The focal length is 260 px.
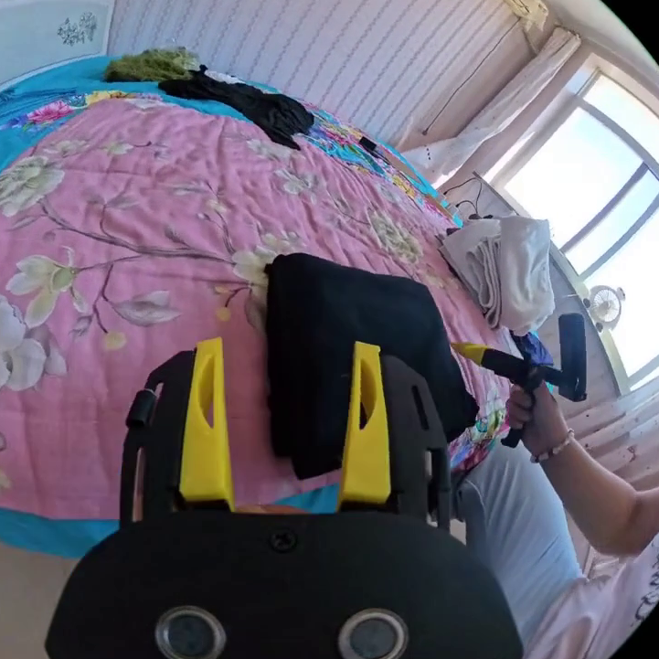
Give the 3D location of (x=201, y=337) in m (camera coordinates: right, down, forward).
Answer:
(-0.109, 0.007, 0.203)

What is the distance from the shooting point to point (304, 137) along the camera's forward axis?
723 millimetres

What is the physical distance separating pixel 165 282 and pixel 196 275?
0.107ft

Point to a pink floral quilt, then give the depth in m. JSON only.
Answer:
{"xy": [79, 256], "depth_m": 0.157}

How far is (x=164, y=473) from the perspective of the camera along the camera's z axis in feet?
0.182

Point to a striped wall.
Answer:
[307, 10]

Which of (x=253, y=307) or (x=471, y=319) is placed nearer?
(x=253, y=307)

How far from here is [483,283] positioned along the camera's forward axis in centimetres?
62.9

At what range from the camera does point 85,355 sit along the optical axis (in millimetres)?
134

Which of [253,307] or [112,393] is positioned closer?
[112,393]

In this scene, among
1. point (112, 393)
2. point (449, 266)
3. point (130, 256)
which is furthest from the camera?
point (449, 266)

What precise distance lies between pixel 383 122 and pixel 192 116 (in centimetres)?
176.7

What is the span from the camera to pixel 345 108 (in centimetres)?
146.9

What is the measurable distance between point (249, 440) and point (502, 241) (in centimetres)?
70.9

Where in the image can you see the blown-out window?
(628, 228)

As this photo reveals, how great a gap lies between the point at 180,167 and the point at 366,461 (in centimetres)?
44.1

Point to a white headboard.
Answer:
[25, 41]

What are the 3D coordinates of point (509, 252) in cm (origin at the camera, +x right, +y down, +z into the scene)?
(46.7, -19.6, 56.6)

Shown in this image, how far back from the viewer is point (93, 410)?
125 mm

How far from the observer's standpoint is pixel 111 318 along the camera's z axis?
0.159m

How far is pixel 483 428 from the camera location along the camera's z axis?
44.1 centimetres
